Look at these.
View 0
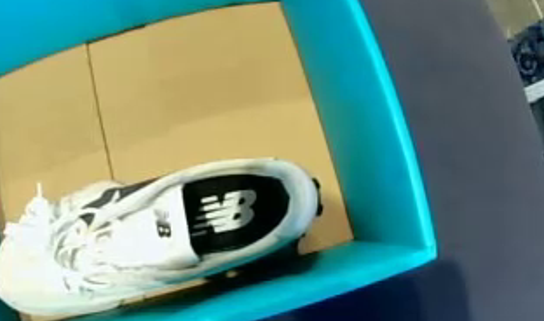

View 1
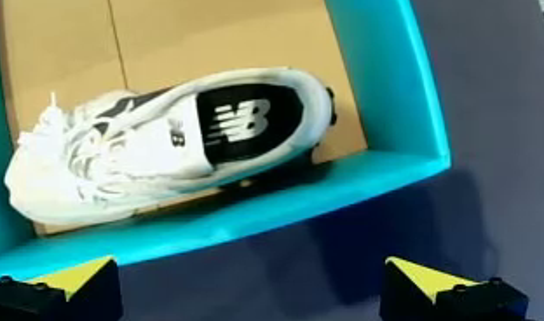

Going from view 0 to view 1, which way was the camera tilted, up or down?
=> down
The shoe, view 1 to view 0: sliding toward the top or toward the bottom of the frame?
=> toward the bottom
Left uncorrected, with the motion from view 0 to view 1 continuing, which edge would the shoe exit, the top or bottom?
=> top
